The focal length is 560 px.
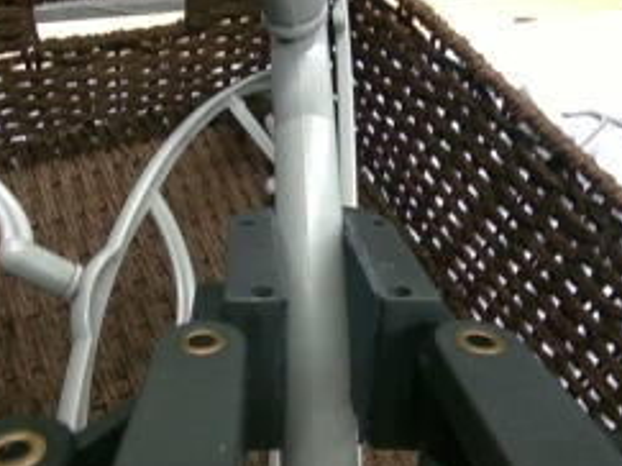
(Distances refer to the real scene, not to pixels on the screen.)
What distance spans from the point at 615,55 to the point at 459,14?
0.158 metres

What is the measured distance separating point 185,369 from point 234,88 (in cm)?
26.6

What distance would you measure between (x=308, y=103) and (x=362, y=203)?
210mm

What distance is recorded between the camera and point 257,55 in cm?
34.7

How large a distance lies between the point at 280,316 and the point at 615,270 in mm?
190

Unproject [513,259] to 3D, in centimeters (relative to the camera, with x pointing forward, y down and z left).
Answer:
(26.6, 1.2, -9.2)

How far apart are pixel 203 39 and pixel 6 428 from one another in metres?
0.290

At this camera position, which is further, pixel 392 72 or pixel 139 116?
pixel 139 116

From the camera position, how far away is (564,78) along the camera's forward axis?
0.518 metres

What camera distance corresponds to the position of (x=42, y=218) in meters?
0.275

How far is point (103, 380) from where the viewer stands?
23.5 cm

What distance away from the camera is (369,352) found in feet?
0.269

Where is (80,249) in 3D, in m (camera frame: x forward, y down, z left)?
(0.270, 0.008, 0.116)

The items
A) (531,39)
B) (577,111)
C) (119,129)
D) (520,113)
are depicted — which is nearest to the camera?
(520,113)

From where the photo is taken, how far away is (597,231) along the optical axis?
0.226 m

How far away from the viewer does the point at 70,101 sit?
11.60 inches

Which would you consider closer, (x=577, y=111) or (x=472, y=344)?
(x=472, y=344)

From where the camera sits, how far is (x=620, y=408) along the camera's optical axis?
0.792ft

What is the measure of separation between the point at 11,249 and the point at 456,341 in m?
0.154

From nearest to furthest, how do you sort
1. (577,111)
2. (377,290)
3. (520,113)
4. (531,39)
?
(377,290)
(520,113)
(577,111)
(531,39)

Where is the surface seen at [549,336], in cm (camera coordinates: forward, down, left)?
(26.1, 4.6, -10.6)

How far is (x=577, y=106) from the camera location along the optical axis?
494mm

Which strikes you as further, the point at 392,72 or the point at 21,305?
the point at 392,72
